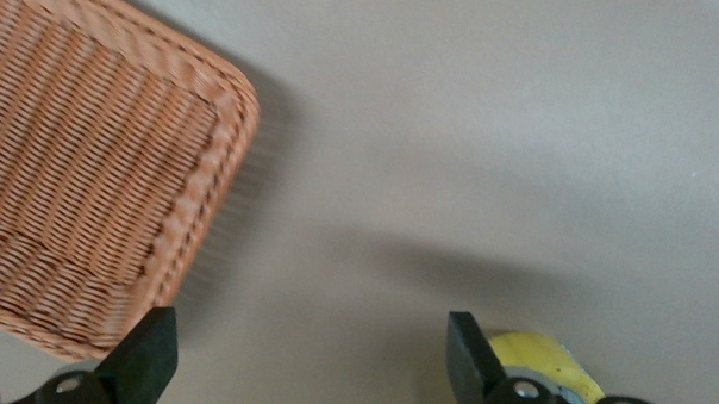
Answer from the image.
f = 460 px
[INFO] the brown basket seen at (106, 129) in-plane fingertip correction: 0.176 m left; 0.070 m up.
